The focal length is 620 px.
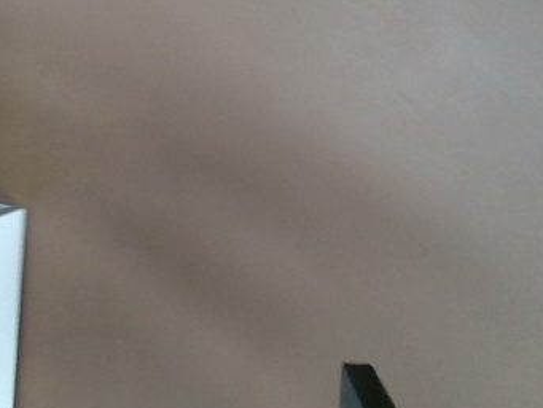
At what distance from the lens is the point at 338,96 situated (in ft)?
1.529

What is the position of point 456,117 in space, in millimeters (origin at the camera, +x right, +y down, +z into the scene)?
(132, -64, 457)

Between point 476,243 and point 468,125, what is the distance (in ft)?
0.285

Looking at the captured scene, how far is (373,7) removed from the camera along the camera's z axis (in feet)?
1.475

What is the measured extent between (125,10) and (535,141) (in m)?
0.323

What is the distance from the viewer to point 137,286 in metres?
0.521

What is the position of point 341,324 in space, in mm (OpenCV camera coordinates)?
(53, 93, 500)

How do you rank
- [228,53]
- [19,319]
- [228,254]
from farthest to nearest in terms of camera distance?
[19,319]
[228,254]
[228,53]

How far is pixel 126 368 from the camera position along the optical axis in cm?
53.8

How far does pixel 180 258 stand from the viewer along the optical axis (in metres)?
0.510

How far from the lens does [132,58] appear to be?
1.586ft

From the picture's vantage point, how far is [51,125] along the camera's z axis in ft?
1.657

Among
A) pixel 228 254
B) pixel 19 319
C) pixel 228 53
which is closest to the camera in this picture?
pixel 228 53

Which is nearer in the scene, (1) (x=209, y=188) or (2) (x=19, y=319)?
(1) (x=209, y=188)

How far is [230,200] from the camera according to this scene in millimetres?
494

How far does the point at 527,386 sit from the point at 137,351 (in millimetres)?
307

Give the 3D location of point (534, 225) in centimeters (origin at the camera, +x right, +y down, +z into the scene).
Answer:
(18.7, 1.4, 46.4)

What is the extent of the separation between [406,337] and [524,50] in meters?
0.228

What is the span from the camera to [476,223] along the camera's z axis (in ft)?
1.542

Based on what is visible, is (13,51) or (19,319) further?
(19,319)

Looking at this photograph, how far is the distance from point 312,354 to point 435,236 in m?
0.135

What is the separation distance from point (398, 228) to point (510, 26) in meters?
0.164

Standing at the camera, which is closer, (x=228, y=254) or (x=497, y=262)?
(x=497, y=262)
